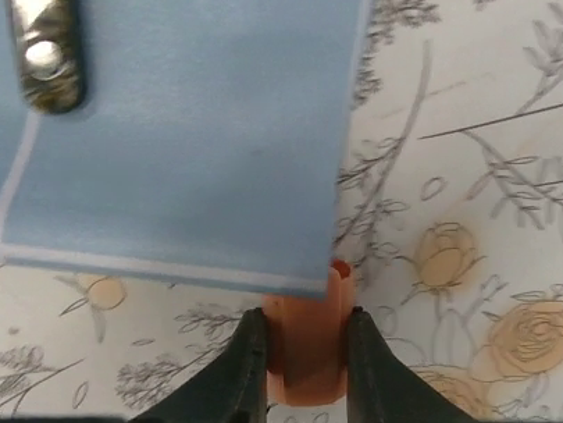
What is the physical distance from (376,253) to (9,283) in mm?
99

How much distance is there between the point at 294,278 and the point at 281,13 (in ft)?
0.191

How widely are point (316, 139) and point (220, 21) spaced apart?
0.110 feet

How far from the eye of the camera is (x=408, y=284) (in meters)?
0.148

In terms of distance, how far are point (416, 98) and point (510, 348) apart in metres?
0.080

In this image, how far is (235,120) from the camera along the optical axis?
130mm

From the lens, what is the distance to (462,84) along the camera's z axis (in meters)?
0.129

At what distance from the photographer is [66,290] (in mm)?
150

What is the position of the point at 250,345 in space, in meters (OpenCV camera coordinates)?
(-0.006, 0.028, 0.112)

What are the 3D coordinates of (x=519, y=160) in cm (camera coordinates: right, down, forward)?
(6.0, -1.3, 13.5)

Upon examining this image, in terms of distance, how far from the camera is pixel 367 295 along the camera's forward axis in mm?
149

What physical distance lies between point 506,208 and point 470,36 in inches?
1.74

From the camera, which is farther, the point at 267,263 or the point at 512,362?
the point at 512,362

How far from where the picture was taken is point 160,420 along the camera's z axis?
0.075 metres

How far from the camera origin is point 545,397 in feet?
0.525

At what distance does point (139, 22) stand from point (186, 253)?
5.1cm

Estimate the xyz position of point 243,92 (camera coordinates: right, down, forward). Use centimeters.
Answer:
(-0.8, -2.7, 12.8)

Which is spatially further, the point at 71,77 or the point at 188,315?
the point at 188,315

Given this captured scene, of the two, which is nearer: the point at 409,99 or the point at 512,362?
the point at 409,99

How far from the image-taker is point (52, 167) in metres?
0.128

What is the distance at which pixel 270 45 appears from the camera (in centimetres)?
12.5
